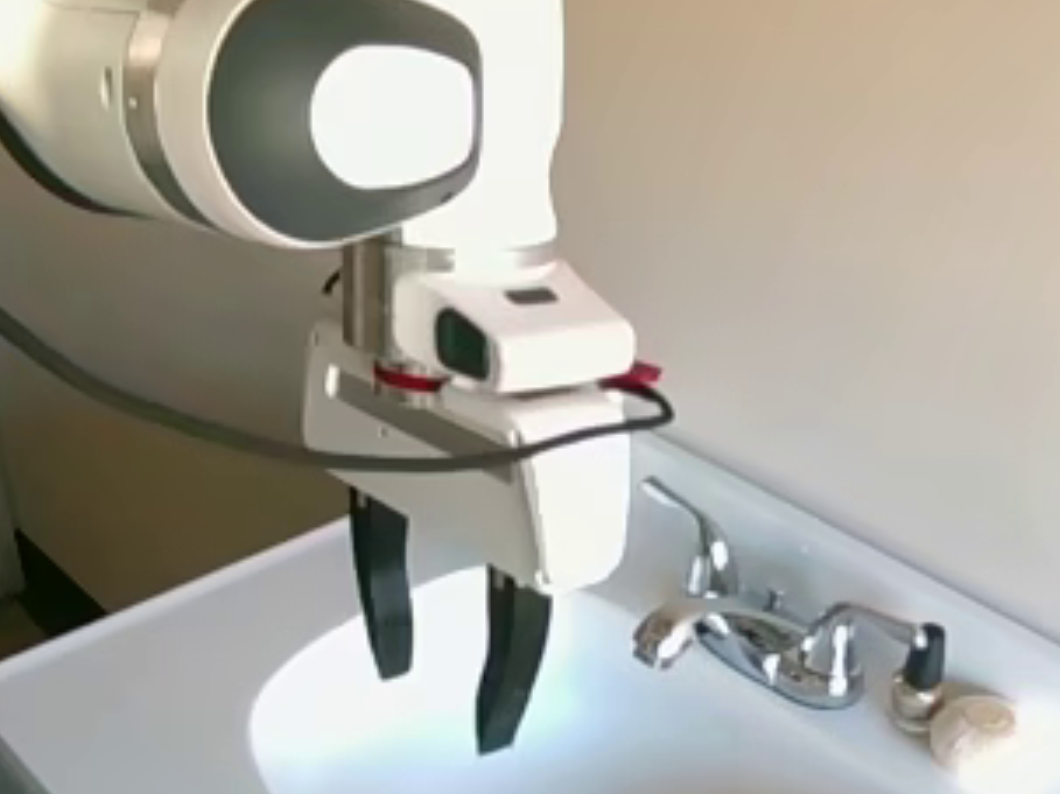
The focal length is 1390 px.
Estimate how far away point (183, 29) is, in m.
0.441
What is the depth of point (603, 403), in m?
0.534
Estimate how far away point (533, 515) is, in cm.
52.3
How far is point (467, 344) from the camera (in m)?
0.516
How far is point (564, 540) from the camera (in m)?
0.527
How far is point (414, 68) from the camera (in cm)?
45.6
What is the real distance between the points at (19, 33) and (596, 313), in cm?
22.7
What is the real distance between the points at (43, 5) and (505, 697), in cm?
31.7
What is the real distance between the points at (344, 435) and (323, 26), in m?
0.232
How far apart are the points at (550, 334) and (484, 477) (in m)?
0.067
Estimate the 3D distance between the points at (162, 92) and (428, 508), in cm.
20.4
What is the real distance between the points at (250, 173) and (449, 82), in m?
0.077
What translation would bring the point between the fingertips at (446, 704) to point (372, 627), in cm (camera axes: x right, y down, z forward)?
-3.7, -3.5, 1.8
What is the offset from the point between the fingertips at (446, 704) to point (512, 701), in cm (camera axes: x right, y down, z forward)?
3.4, -0.6, -4.5
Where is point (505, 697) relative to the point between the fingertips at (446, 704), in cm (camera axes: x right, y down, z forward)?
3.1, -0.8, -4.9
